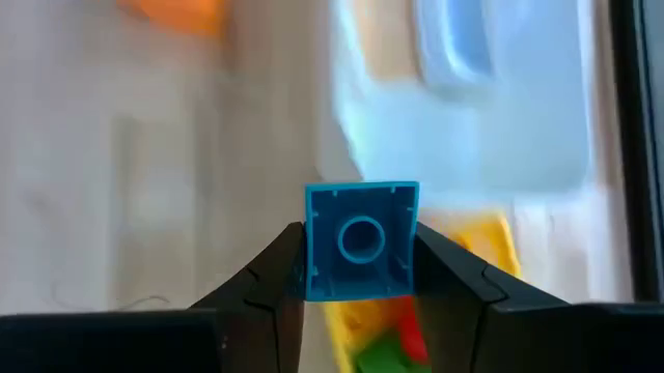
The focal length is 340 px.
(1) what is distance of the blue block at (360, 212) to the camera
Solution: 0.095 m.
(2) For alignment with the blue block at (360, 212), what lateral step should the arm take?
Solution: 0.002 m to the left.
